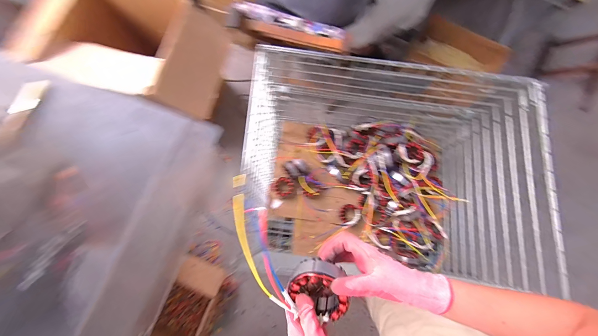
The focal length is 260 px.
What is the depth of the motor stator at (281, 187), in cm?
109.0
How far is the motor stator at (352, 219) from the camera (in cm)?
106.8
